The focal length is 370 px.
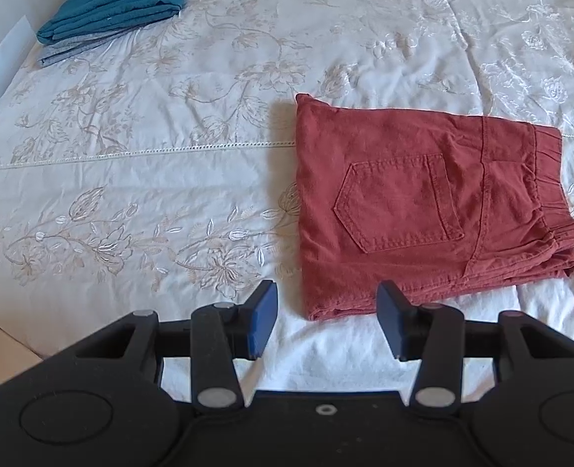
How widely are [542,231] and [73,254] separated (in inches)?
20.22

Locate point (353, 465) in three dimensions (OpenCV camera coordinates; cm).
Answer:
(0.9, 3.6, 4.8)

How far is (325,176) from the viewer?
37.1cm

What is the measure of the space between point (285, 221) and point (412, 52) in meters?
0.31

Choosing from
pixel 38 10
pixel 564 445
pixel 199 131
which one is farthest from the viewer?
pixel 38 10

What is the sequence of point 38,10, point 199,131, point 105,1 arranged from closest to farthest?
point 199,131 → point 105,1 → point 38,10

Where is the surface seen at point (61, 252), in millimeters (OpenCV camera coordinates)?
(-275, 28, 390)

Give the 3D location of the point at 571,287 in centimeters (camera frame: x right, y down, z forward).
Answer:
(28.9, 6.4, 29.8)

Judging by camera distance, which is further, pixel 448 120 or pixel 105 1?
pixel 105 1

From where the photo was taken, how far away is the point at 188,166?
421mm

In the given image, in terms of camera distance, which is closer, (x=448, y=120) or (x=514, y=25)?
(x=448, y=120)

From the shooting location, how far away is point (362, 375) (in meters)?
0.30

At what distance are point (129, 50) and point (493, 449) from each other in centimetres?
67.2

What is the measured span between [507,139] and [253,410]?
400mm

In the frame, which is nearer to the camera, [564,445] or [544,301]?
[564,445]

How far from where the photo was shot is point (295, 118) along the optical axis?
43.4 centimetres

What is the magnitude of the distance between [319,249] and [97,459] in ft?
1.00

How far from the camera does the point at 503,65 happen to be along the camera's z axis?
43.9 cm

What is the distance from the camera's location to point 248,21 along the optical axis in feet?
1.72

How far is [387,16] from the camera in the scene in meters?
0.50

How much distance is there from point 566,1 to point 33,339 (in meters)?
1.10

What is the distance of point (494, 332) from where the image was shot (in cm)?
8.7

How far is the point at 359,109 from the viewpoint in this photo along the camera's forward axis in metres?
0.40
